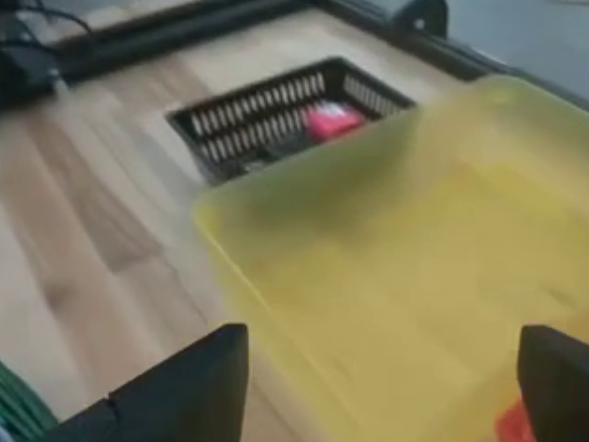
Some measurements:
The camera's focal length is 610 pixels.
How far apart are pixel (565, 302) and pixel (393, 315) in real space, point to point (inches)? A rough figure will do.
About 4 inches
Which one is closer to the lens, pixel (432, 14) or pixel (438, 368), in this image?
Pixel (438, 368)
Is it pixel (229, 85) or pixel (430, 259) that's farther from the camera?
Pixel (229, 85)
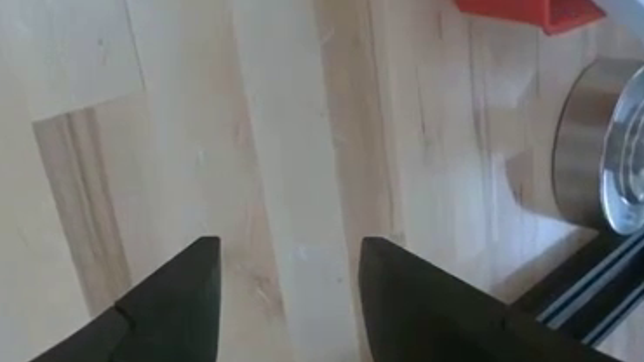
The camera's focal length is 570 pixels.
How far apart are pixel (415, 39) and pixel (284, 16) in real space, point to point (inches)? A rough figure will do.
About 3 inches
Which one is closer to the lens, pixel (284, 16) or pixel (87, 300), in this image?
Pixel (87, 300)
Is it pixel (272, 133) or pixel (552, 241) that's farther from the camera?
Pixel (552, 241)
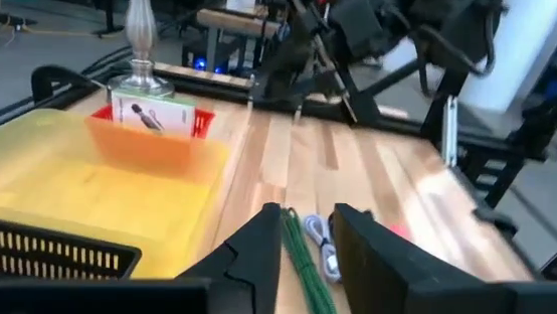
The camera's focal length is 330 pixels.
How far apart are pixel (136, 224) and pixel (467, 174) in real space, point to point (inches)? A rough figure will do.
About 29 inches
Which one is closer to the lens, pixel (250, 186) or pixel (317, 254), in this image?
Pixel (317, 254)
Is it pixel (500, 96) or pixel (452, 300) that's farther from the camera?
Pixel (500, 96)
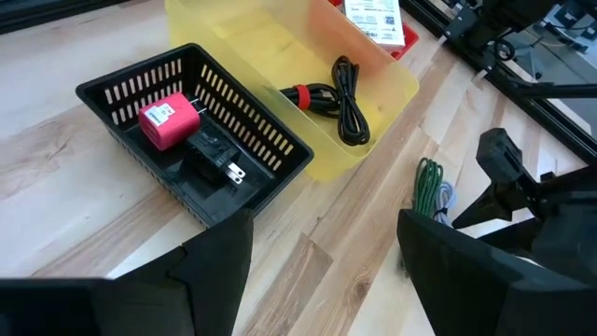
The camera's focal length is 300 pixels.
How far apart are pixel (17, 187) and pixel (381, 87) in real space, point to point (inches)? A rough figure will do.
About 15 inches
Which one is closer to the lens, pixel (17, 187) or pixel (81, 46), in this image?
Pixel (17, 187)
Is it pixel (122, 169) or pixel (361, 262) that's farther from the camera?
Pixel (361, 262)
